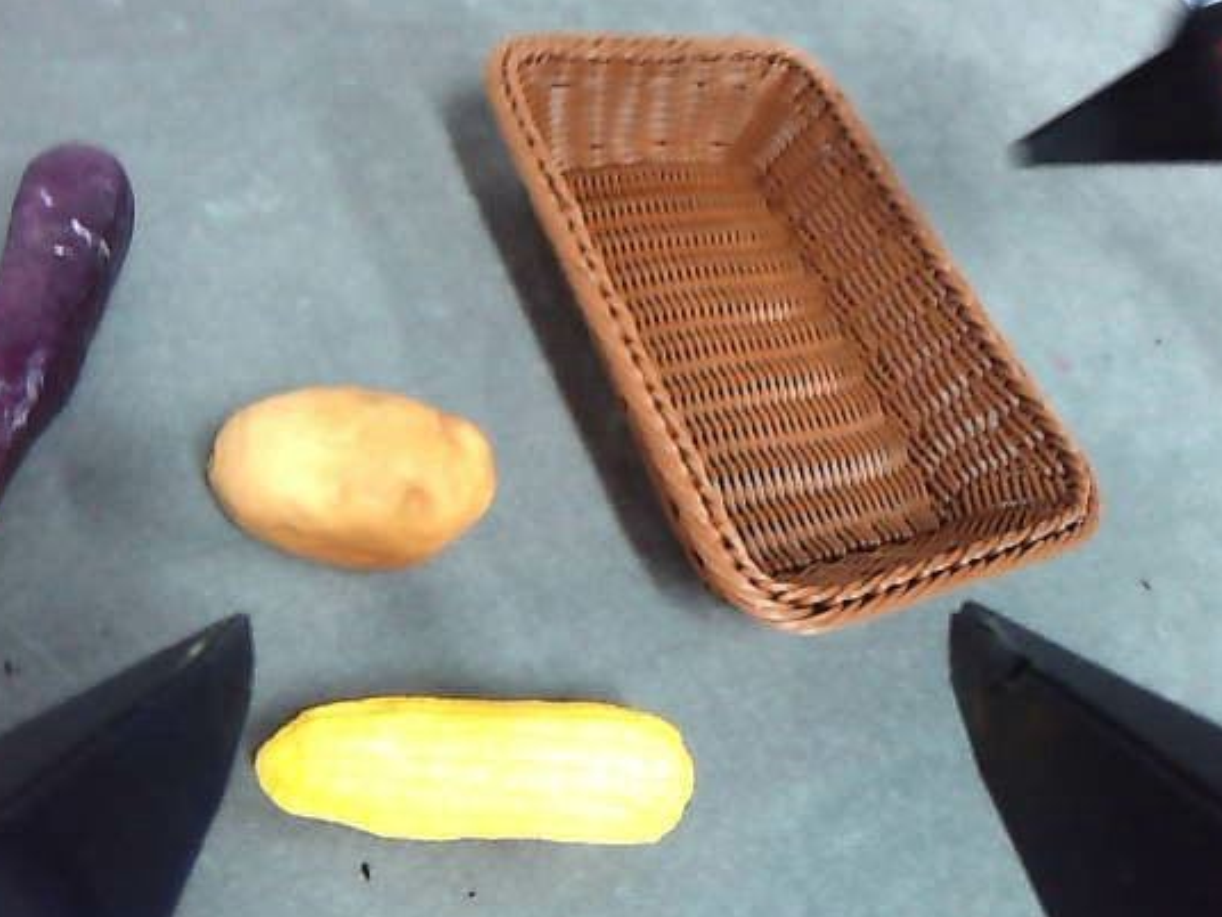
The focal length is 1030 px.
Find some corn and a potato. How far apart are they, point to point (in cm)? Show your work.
Corn: pixel (397, 767), depth ≈ 30.6 cm
Potato: pixel (356, 477), depth ≈ 33.0 cm
Gap in the image plane ≈ 8.6 cm
Depth gap = 33.0 − 30.6 = 2.4 cm
Straight-line distance = √(gap in the image plane² + depth gap²) = √(8.6² + 2.4²) = 8.9 cm
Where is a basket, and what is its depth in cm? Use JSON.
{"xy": [853, 452], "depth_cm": 47.5}
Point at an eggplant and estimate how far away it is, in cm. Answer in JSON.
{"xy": [33, 327], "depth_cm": 34.3}
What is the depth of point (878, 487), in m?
0.469
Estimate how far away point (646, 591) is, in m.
0.411
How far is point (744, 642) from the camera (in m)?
0.415
